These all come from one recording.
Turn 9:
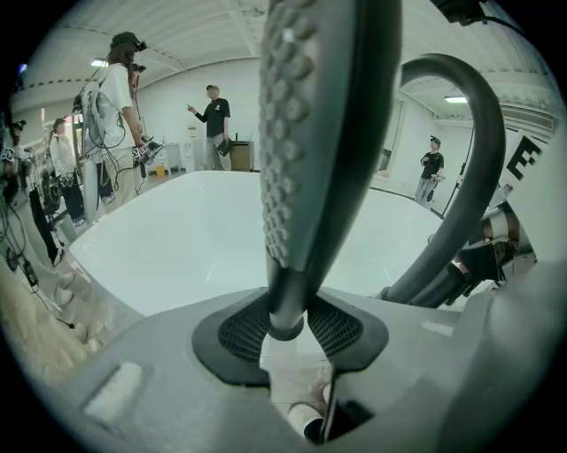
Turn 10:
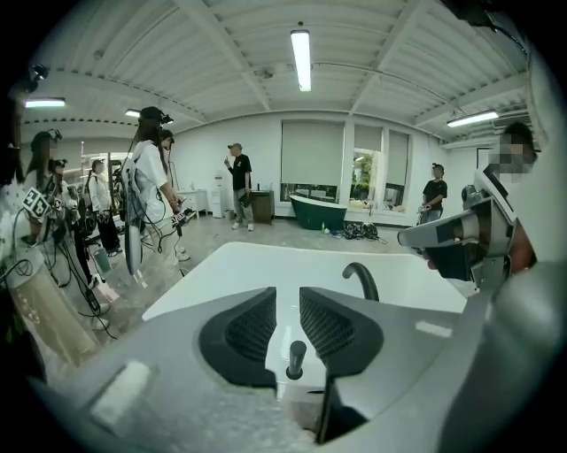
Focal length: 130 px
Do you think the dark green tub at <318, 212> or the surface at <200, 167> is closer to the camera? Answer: the dark green tub at <318, 212>
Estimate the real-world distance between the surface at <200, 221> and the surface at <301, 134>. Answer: 128.4 inches
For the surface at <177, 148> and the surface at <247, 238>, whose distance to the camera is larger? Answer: the surface at <177, 148>
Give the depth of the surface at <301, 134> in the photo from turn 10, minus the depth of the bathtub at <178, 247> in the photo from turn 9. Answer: 93.4 inches
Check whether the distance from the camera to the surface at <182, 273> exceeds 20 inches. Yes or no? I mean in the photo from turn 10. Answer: yes
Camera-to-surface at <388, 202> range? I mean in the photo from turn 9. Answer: 27.3 inches
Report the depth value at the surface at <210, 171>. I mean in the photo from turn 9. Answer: 26.6 inches
